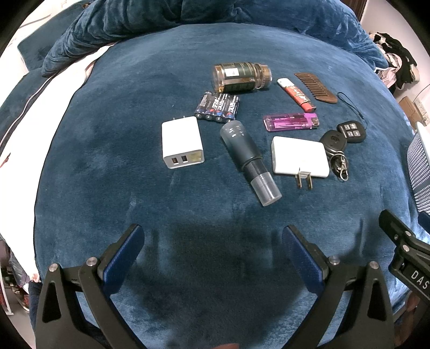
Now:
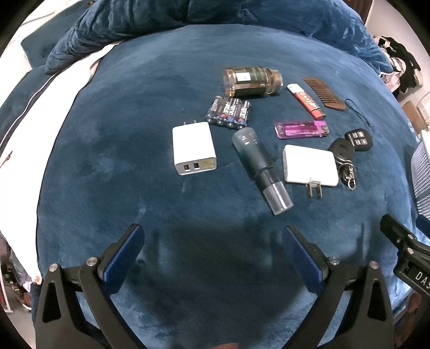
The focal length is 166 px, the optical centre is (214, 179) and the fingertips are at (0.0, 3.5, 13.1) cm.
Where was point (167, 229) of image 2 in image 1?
[157, 222]
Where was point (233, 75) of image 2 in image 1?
[222, 71]
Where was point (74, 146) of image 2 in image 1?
[69, 146]
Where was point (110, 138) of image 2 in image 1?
[104, 136]
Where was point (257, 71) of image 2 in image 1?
[245, 66]
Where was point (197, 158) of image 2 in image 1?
[185, 151]
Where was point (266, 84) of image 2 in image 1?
[255, 79]
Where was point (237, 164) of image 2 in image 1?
[225, 157]
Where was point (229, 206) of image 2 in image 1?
[217, 198]
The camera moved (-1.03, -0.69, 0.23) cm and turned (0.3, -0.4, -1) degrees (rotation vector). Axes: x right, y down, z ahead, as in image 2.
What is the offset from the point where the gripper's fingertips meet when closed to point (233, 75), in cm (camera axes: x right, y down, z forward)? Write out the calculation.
Match in image 1: (222, 71)
Lens distortion: too large to triangulate
Depth by eye ≈ 18.6 cm
Right of the camera ≈ 2.6 cm
Down from the camera ≈ -13.7 cm
From the fingertips = (right, down, depth) - fingertips = (2.6, -13.7, 18.6) - (0.0, 3.5, 13.1) = (2.6, -17.2, 5.5) cm
Would closing now pinch that exact spot? no
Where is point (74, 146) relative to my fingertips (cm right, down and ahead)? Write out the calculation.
Match in image 1: (69, 146)
Lens distortion: too large to triangulate
Depth by eye ≈ 19.3 cm
Right of the camera ≈ -22.7 cm
Down from the camera ≈ -5.3 cm
From the fingertips = (right, down, depth) - fingertips = (-22.7, -5.3, 19.3) - (0.0, 3.5, 13.1) = (-22.7, -8.8, 6.2) cm
Would closing now pinch that exact spot? no
